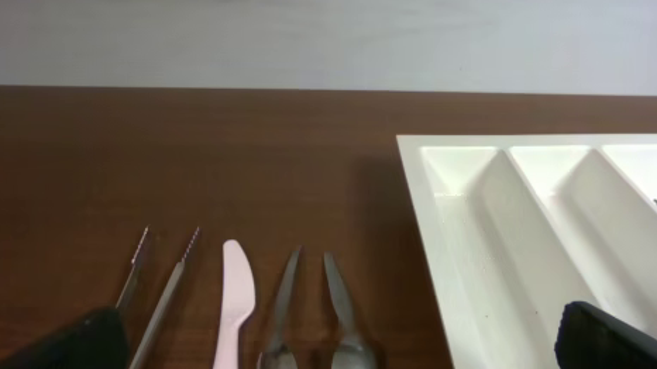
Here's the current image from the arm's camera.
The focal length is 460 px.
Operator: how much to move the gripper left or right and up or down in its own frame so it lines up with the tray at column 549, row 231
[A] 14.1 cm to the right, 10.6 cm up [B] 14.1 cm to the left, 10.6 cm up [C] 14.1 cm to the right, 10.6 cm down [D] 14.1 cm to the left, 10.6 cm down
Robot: C
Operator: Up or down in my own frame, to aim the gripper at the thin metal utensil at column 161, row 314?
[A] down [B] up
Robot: A
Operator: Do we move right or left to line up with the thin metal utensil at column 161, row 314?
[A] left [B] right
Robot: A
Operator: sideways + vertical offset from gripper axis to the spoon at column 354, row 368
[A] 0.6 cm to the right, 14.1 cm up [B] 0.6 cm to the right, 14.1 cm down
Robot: B
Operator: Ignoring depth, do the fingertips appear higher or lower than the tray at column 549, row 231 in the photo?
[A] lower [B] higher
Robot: A
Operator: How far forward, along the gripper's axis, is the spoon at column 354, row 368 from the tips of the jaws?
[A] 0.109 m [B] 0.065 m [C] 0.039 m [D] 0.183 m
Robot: A
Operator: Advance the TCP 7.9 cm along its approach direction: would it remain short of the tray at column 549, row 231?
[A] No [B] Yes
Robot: B
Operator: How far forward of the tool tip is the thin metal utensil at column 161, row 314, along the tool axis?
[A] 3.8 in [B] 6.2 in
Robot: B
